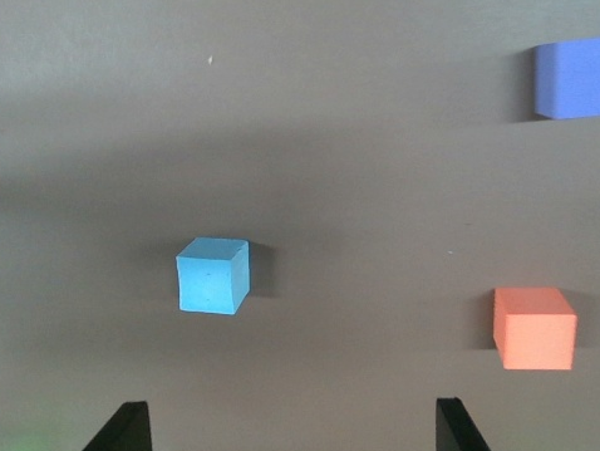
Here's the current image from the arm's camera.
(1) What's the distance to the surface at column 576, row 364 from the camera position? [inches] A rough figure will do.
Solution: 20
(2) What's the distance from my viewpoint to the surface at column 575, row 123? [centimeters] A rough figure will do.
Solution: 43
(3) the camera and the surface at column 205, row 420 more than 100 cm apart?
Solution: no
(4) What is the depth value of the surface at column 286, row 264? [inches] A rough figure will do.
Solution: 21
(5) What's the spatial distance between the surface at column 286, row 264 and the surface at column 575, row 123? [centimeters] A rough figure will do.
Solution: 32
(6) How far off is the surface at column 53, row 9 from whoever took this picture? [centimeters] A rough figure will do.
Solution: 49
